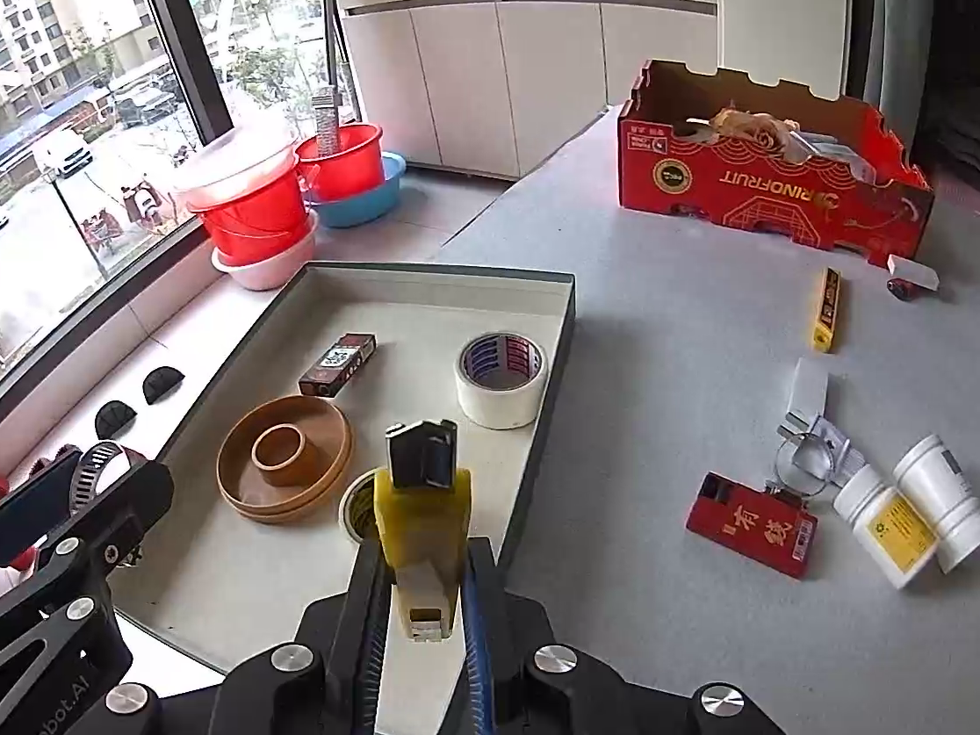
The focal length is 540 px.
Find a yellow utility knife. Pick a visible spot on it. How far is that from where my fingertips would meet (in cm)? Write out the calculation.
Where the fingertips would meet: pixel (431, 565), depth ≈ 12.9 cm
Yellow utility knife: pixel (421, 516), depth ≈ 9.9 cm
Ahead = object depth - fingertip depth = 9.9 - 12.9 = -3.0 cm
Right of the fingertips ≈ -0.2 cm
Down from the fingertips ≈ -1.8 cm
Total distance = √(ahead² + right² + down²) = √((-3.0)² + (-0.2)² + (-1.8)²) = 3.5 cm
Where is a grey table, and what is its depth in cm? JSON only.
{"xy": [729, 650], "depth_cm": 20.2}
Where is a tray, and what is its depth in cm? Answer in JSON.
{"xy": [439, 270], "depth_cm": 36.7}
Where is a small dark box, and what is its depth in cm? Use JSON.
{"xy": [337, 363], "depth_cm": 33.3}
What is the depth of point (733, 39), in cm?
72.2
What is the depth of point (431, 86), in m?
1.40
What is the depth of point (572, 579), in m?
0.24
